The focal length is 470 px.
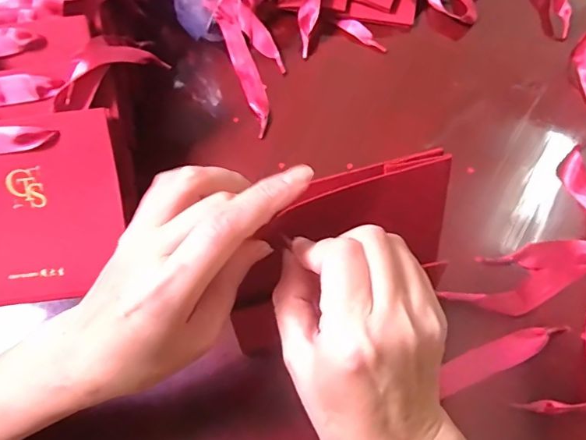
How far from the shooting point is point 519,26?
0.50 metres

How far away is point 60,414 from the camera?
0.23 meters

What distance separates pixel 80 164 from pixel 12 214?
6.7 centimetres

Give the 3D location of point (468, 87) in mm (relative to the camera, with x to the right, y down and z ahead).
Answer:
(168, -127, 453)

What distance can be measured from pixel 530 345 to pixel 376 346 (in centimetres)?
20.2

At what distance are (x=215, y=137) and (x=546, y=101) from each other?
1.012ft

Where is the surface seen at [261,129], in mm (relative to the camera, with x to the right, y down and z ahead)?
(-29, -83, 428)

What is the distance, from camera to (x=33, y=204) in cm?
35.0

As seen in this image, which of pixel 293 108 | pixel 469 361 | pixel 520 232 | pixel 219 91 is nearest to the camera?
pixel 469 361

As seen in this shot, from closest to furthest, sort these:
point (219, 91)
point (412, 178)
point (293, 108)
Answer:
point (412, 178), point (293, 108), point (219, 91)

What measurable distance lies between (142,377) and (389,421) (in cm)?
11.3

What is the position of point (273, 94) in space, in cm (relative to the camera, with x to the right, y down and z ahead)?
(-1.9, -12.0, 44.9)

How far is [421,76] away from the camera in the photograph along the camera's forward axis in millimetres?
455

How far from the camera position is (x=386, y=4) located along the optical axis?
48.3cm

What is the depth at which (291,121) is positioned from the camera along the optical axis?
43.0cm

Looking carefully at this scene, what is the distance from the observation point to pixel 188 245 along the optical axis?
7.75 inches

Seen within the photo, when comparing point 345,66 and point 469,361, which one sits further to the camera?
point 345,66

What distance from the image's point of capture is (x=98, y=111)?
0.34m

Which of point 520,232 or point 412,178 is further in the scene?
point 520,232

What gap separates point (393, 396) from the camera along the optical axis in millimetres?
197

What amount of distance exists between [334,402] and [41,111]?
29.8 centimetres

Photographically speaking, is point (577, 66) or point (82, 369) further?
point (577, 66)

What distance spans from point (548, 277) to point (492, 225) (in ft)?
0.18
